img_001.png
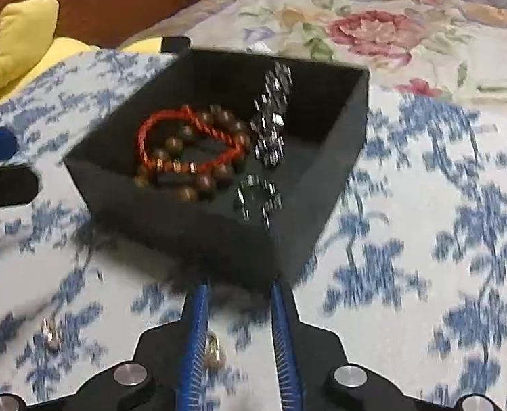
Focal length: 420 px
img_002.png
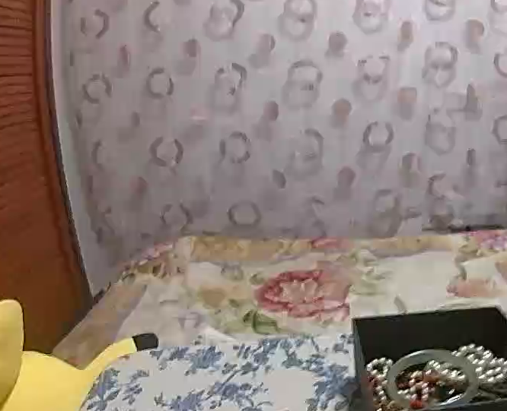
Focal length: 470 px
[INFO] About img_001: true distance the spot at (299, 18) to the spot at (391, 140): 918 millimeters
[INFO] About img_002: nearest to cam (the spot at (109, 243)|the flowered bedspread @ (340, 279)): The flowered bedspread @ (340, 279)
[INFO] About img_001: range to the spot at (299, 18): 1055 millimeters
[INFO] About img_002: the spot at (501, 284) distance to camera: 1094 millimeters
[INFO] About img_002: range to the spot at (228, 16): 2049 millimeters
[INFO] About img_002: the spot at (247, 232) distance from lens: 2264 millimeters
